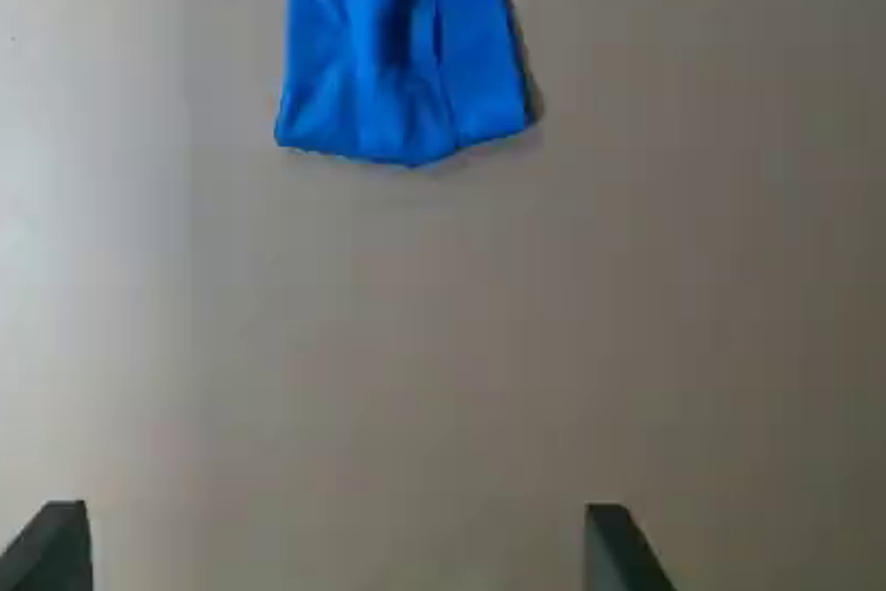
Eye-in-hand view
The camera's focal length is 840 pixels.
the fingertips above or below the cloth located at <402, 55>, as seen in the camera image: below
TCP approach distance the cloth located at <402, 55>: 0.390 metres
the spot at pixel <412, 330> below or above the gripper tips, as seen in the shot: above
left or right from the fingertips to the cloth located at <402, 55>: right
